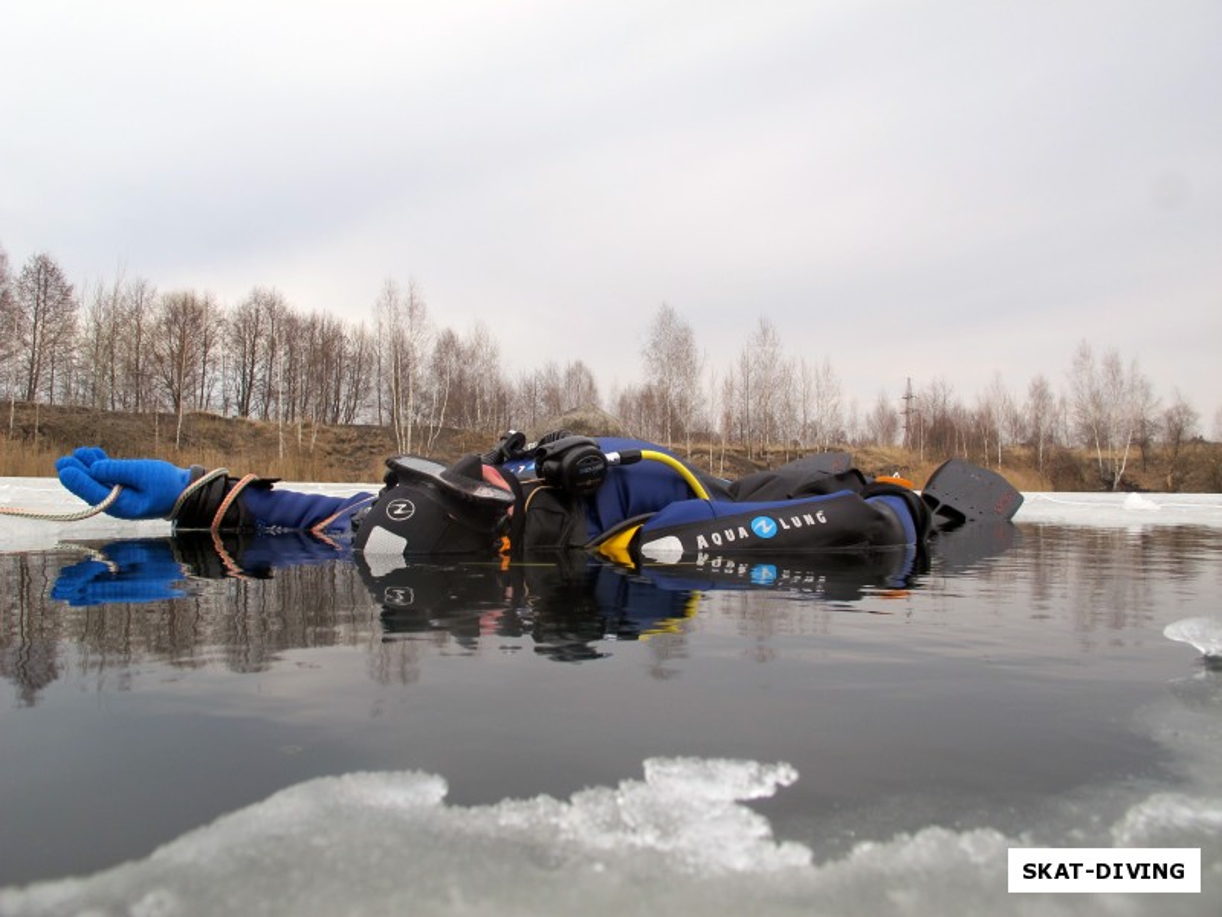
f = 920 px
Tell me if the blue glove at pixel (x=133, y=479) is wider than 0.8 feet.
no
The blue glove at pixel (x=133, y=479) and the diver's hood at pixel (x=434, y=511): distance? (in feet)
2.3 feet
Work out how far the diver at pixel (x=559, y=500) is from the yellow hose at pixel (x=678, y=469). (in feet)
0.7 feet
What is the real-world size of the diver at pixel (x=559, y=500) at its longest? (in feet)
5.6 feet
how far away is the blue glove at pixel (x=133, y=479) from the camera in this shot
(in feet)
5.9 feet
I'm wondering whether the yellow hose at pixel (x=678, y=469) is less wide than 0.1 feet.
yes
